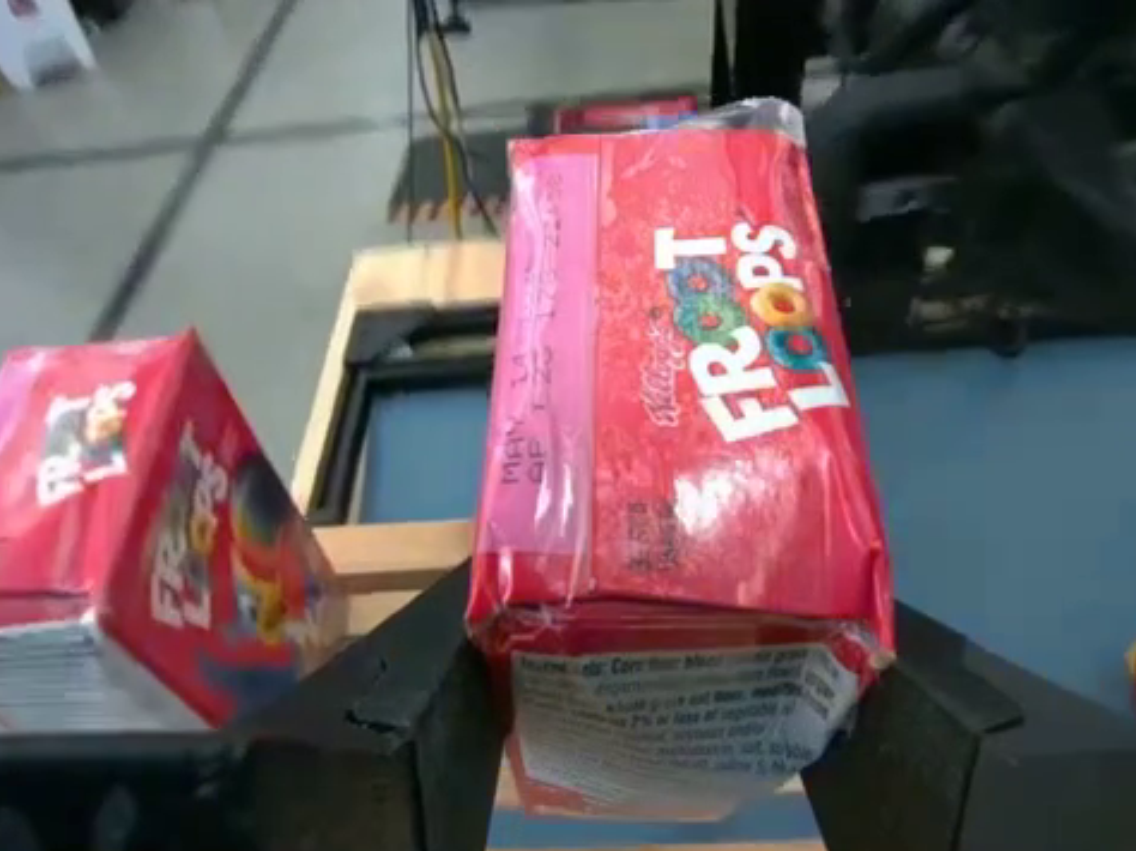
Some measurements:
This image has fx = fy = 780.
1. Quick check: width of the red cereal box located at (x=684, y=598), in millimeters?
36 mm
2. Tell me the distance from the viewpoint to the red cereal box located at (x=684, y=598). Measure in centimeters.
7 cm
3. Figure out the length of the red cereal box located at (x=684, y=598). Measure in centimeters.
9 cm
